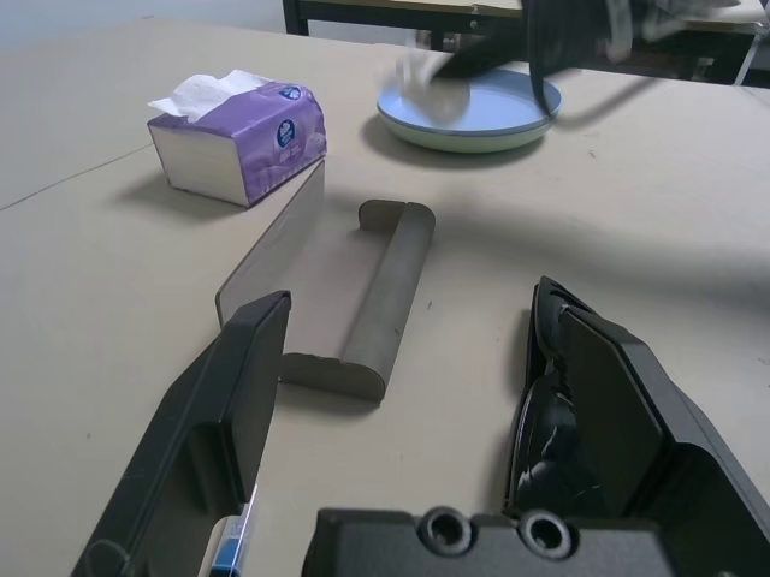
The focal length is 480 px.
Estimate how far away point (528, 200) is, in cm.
40.1
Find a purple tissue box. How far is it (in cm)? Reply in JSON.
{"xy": [234, 155], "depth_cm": 36.6}
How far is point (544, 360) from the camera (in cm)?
24.8
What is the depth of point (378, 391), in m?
0.241
